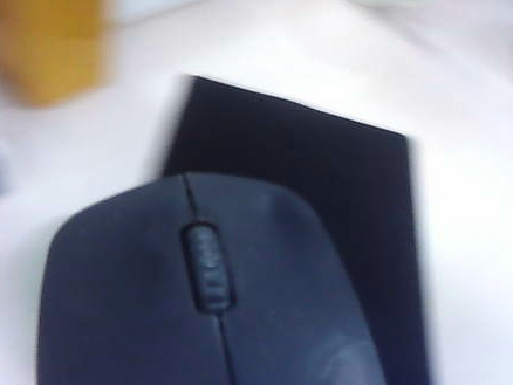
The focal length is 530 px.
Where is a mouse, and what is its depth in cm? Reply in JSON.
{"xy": [209, 351], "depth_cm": 8.7}
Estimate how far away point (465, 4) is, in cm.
58.3
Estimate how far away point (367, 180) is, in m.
0.37
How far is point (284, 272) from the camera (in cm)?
10.2
